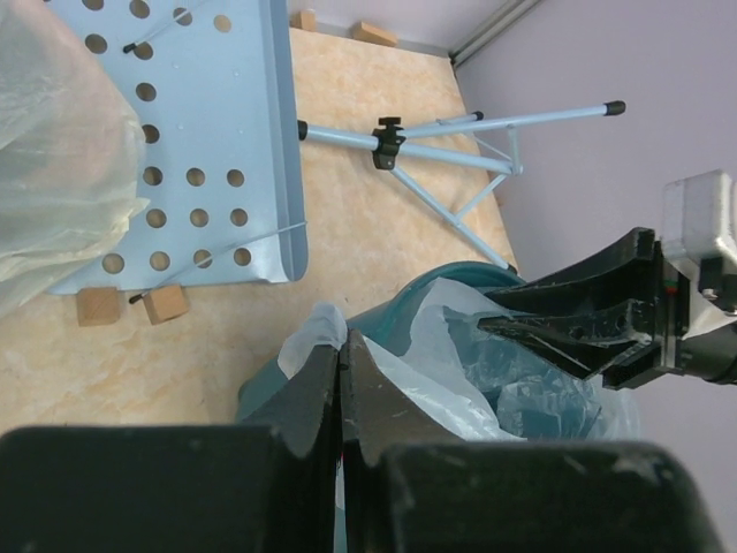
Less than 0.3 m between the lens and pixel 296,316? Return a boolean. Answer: False
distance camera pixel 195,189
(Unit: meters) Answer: 0.510 m
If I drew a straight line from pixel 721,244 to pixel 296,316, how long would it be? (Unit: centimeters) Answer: 44.0 cm
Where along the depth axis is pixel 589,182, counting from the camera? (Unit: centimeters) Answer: 82.8 cm
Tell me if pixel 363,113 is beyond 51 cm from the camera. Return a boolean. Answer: True
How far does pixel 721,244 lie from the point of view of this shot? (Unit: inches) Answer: 8.5 in
